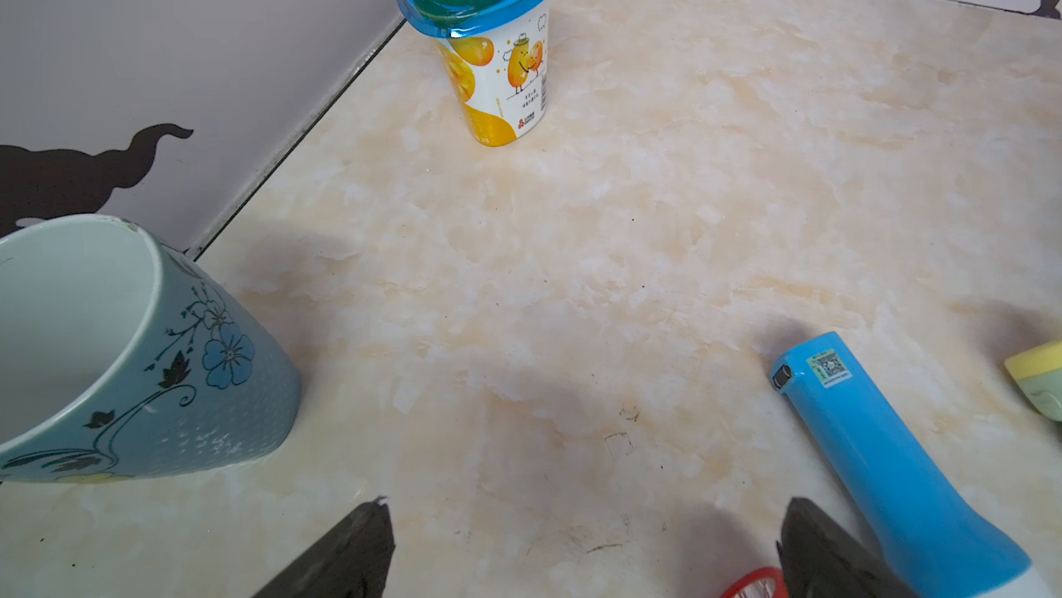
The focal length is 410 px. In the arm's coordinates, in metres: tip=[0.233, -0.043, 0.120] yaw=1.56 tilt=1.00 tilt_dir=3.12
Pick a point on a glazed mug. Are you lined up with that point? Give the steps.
Glazed mug: pixel (137, 377)
Where the gripper would land if lowered vertically: (576, 542)
Gap right in the picture ≈ -0.137 m
Gap up in the picture ≈ 0.041 m
Picture right, in the arm's axes = (cos(yaw), sin(yaw)) = (cos(1.56), sin(1.56)) = (0.011, 1.000)
Picture up, in the arm's axes = (-sin(yaw), cos(yaw)) = (-1.000, 0.011)
Move = gap right · picture right + gap up · picture up = -0.137 · (0.011, 1.000) + 0.041 · (-1.000, 0.011) = (-0.043, -0.137) m
Goal = tip + move = (0.233, -0.043) + (-0.043, -0.137) = (0.190, -0.180) m
Distance to move = √((-0.043)² + (-0.137)²) = 0.144 m
Lined up (within 0.02 m)? 0.144 ≥ 0.02, so no
